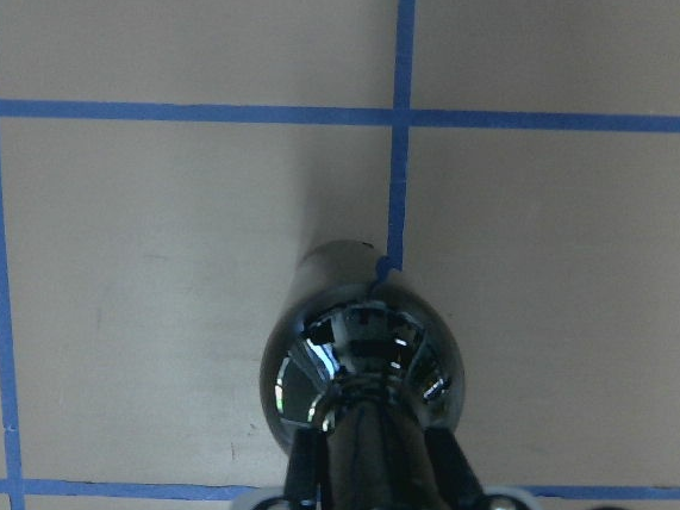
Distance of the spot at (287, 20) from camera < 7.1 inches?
No
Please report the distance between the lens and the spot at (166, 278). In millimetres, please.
336
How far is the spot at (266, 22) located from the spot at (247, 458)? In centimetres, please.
26.9
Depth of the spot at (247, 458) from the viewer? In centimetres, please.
35.6
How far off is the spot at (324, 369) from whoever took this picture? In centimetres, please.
18.0
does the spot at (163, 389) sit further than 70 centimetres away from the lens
No
